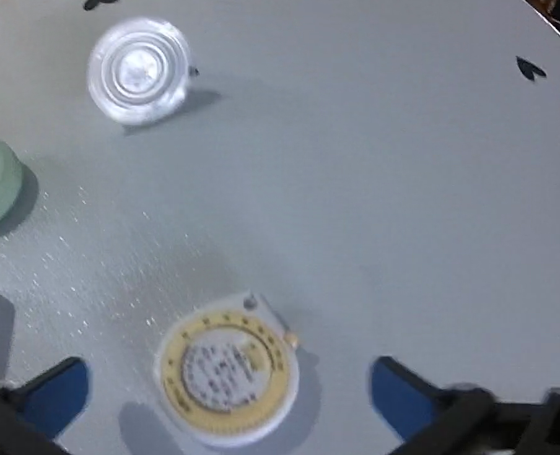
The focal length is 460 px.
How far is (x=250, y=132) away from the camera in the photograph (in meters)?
0.23

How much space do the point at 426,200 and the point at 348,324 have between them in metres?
0.08

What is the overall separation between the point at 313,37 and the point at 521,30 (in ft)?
0.63

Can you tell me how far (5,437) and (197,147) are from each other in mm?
181

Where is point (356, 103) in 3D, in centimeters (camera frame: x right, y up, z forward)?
(4.4, 7.0, 25.1)

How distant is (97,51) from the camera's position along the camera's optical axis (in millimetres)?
204

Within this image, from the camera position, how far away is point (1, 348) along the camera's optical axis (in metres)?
0.16

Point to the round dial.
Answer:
(228,378)

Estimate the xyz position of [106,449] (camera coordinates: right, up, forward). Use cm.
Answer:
(-6.4, -8.4, 15.0)

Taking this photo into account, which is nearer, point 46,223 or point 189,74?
point 46,223

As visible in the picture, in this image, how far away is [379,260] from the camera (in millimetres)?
201

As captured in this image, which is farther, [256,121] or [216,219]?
[256,121]

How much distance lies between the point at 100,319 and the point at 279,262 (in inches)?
3.11

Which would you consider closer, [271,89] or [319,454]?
[319,454]

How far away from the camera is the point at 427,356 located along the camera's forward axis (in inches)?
7.07

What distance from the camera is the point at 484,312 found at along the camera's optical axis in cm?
19.2

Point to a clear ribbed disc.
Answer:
[139,70]

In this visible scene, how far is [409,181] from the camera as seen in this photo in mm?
226

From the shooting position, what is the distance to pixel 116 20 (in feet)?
0.92
